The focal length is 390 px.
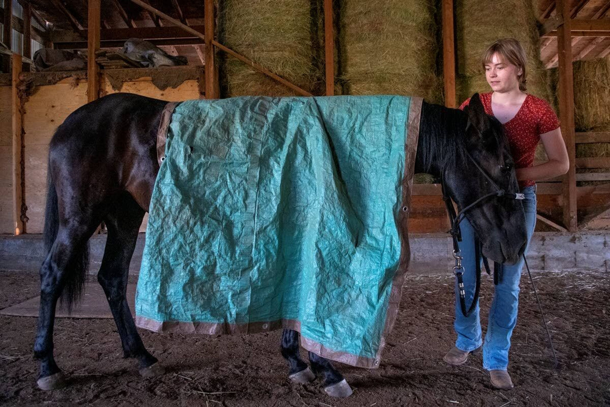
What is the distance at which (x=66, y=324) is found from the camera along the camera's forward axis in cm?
306

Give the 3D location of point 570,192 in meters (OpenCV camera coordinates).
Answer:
(3.15, -0.13, 4.63)

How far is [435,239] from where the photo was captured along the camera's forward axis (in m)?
4.58

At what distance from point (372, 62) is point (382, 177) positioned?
11.2ft

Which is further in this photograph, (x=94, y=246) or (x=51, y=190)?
(x=94, y=246)

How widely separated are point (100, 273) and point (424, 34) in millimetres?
4443

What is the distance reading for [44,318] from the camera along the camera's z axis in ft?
6.95

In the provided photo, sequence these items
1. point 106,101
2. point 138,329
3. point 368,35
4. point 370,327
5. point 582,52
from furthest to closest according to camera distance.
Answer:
1. point 582,52
2. point 368,35
3. point 138,329
4. point 106,101
5. point 370,327

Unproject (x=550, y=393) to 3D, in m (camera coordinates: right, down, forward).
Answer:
(1.22, 0.94, 1.94)

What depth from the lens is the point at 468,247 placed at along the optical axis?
2.09m

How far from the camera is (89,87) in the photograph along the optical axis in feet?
15.8

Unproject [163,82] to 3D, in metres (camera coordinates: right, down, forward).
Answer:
(-1.81, -1.55, 4.99)

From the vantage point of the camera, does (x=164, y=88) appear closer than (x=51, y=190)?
No

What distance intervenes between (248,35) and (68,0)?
405 cm

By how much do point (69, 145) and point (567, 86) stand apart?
5.11 meters

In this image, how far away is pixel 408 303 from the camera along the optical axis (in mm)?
3479

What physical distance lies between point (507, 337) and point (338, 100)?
4.91ft

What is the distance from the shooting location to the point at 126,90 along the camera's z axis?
496 cm

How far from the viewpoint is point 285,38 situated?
4621 mm

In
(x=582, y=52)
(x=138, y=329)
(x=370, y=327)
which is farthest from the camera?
(x=582, y=52)

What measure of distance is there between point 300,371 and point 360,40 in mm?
3990

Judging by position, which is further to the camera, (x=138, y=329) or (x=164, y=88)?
(x=164, y=88)

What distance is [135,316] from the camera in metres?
1.84
